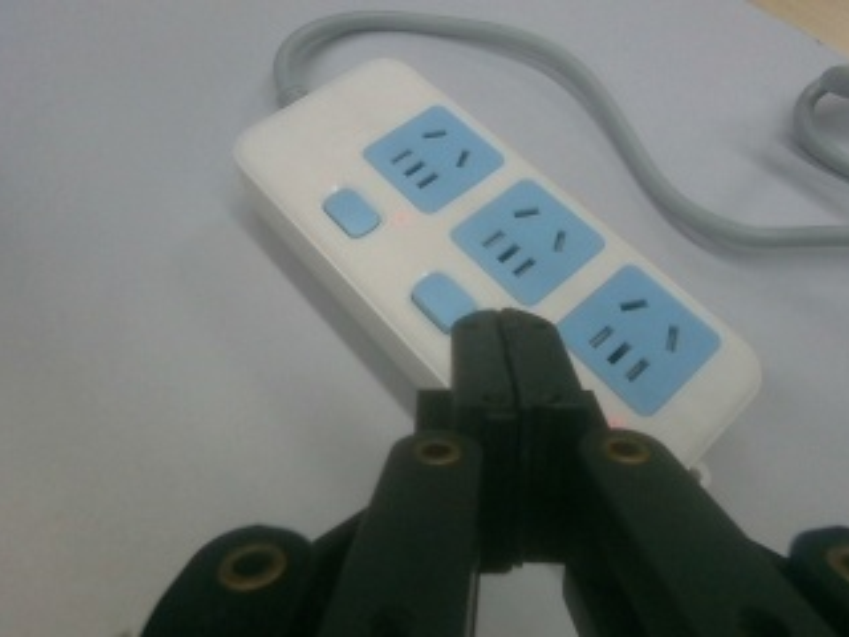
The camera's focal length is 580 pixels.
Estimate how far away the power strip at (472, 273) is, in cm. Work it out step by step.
Real span ≈ 16.2 cm
Opposite edges: (280, 115), (696, 458)
Span in the image = sqrt((696 - 280)^2 + (458 - 115)^2) = 539 px
Depth = focal length * real span / span in the image = 580 * 16.2 / 539 = 17.4 cm
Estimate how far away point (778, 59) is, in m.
0.250
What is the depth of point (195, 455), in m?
0.168
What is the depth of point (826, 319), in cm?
19.4
